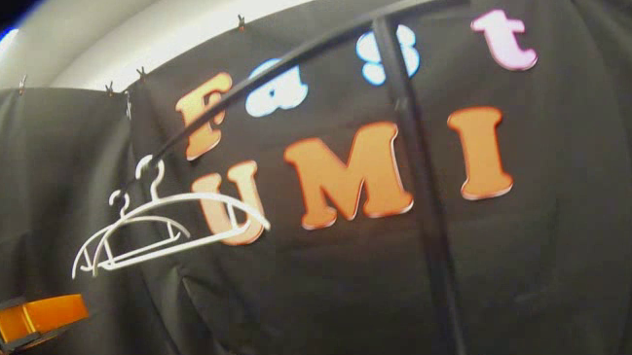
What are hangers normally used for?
They are used for hanging up clothes.
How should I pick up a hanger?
Grip it gently by the hook or frame and lift it up until the hook clears the bar.
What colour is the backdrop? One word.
Black
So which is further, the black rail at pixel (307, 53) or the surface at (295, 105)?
surface at (295, 105)
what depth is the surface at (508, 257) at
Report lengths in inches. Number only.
34.1
